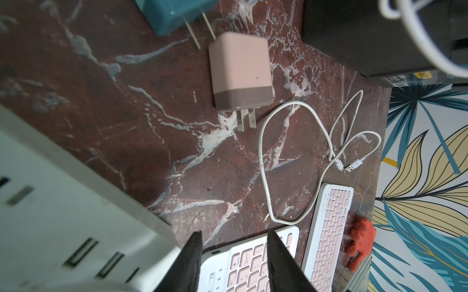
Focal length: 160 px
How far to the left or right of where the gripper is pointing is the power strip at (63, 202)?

About 6.9 cm to the left.

